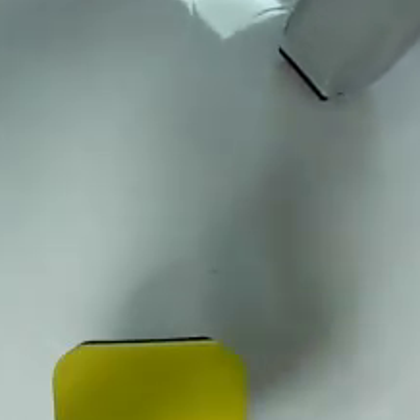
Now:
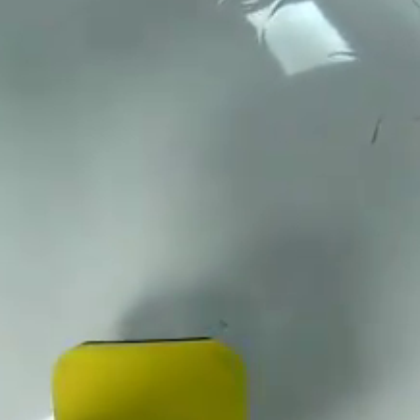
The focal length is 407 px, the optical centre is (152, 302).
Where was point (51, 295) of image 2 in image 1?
[42, 294]
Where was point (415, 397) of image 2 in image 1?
[409, 322]
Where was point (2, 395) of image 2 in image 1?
[16, 399]
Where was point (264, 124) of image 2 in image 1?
[211, 92]
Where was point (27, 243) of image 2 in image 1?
[10, 250]
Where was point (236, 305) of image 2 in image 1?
[217, 266]
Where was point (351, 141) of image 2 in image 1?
[297, 92]
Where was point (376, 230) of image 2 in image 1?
[337, 170]
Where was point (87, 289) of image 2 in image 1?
[75, 281]
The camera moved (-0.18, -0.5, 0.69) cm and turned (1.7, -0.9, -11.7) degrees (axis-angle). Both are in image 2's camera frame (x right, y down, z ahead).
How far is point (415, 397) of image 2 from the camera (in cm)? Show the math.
In image 1: (409, 322)
Lens distortion: too large to triangulate
Depth ≈ 15.3 cm
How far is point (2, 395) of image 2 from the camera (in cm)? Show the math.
In image 1: (16, 399)
Lens distortion: too large to triangulate
Depth ≈ 15.9 cm
